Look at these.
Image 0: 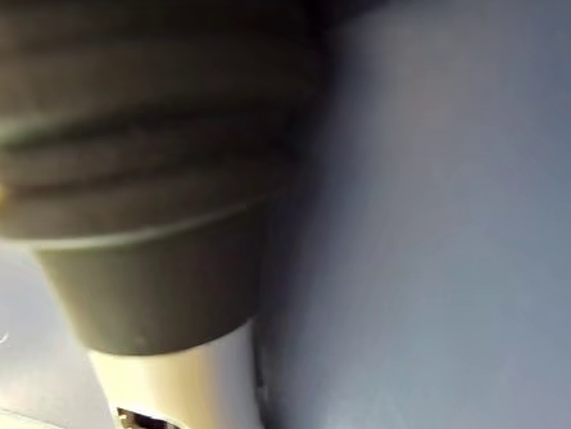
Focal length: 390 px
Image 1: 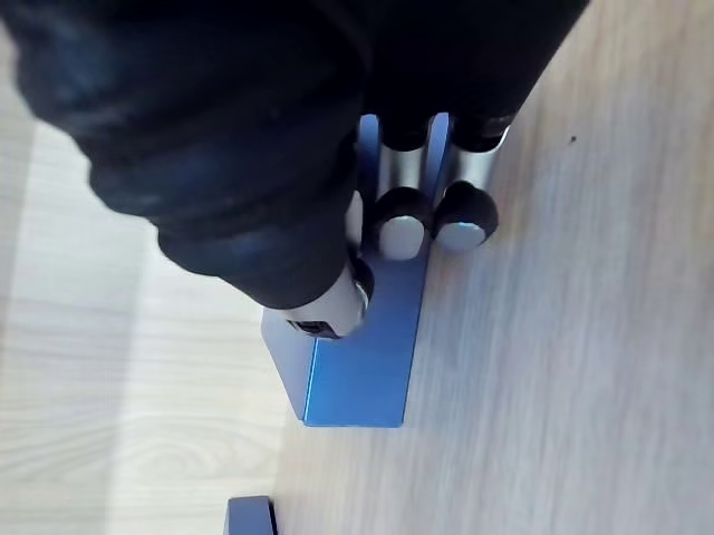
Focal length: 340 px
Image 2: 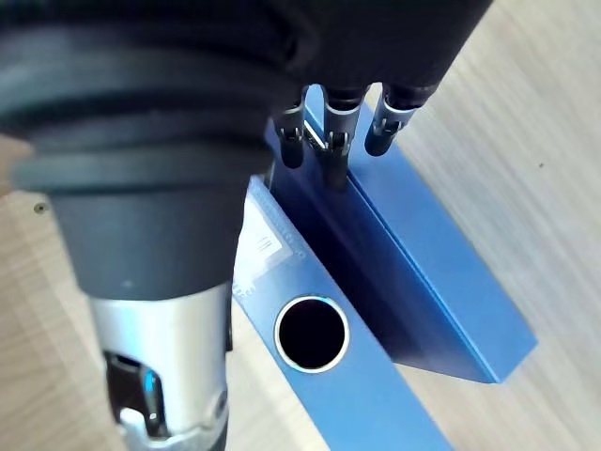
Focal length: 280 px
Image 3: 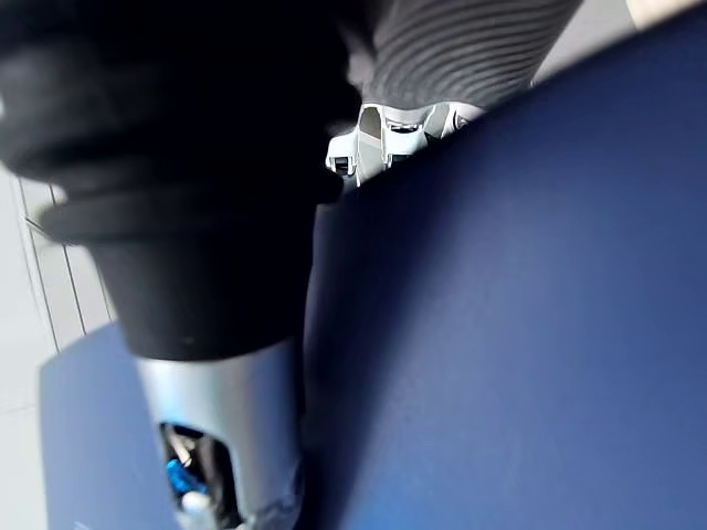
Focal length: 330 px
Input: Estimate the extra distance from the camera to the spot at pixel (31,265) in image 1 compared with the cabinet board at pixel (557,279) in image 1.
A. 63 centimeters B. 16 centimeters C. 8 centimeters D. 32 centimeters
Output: B.
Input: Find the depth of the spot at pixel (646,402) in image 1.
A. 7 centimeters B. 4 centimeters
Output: A.
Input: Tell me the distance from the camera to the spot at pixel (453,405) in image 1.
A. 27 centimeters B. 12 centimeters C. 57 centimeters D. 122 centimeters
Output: B.
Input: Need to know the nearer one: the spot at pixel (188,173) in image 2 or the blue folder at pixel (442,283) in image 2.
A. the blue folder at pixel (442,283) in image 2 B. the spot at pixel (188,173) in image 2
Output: B.
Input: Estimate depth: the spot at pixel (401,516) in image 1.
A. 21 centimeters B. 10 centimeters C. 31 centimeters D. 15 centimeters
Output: D.
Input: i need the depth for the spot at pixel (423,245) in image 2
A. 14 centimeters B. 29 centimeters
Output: A.
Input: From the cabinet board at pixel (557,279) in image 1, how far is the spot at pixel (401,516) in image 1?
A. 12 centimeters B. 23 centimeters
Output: A.
